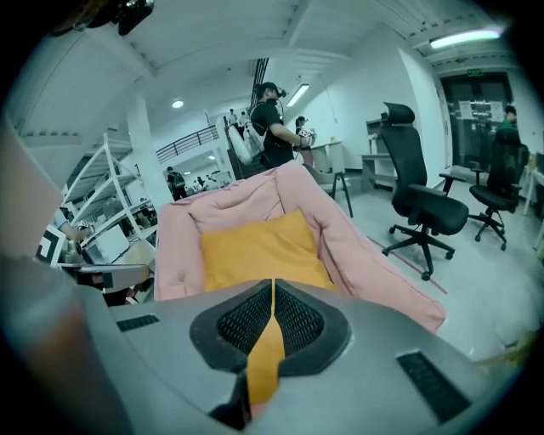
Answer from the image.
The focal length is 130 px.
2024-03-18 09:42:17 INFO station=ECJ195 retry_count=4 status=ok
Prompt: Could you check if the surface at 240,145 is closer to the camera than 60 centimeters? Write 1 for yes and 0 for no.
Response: 0

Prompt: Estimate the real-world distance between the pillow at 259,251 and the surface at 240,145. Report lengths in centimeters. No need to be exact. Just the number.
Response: 110

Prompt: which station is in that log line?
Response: ECJ195

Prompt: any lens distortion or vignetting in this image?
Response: Yes, fisheye distortion with dark corners

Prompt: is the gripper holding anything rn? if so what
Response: Nothing clearly held

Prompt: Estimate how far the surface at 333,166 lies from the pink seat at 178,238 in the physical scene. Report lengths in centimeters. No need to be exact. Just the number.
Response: 300

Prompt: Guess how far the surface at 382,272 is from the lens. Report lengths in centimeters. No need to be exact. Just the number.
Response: 23

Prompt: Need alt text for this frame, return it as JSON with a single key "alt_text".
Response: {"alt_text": "Fisheye wrist-camera view of a gripper in front of a pink cushioned seat with a yellow pillow, in an office-like room with black swivel chairs and people in the background."}

